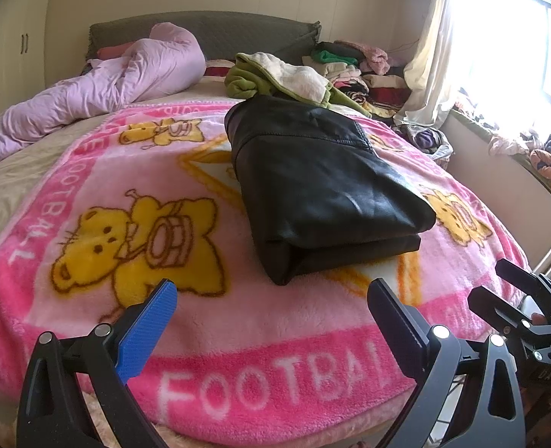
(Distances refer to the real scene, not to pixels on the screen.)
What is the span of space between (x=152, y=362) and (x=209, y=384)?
0.049 m

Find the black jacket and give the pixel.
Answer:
[325, 180]

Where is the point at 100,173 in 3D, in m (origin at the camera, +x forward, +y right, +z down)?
(0.306, -0.294, -0.083)

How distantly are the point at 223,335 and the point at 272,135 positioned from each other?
0.220m

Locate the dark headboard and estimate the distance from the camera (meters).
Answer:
(203, 32), 1.393 meters

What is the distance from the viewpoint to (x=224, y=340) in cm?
17.2

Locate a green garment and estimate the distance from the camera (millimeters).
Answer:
(271, 77), 867 millimeters

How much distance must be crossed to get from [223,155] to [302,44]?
1952 mm

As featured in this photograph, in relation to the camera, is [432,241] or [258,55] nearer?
[432,241]

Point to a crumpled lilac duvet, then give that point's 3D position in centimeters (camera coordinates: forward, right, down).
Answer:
(118, 85), at (60.5, -57.6, -50.6)

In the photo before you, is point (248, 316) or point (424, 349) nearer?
point (424, 349)

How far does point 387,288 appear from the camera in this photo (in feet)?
0.316

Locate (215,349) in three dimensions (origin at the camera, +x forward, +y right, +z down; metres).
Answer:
(0.165, -0.048, 0.101)

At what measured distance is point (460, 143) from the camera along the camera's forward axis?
1.341 meters

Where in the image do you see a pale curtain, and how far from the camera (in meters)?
[435, 50], 1.148 meters

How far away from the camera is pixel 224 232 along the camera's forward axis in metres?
0.259

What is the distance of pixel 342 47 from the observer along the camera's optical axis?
4.644 feet

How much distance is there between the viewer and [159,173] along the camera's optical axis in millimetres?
332

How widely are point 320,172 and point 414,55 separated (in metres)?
2.093

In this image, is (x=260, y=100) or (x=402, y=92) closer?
(x=260, y=100)

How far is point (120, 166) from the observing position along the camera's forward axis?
0.330 metres

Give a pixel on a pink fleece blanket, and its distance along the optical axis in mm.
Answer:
[233, 336], 175 mm

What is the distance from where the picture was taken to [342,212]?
191 mm
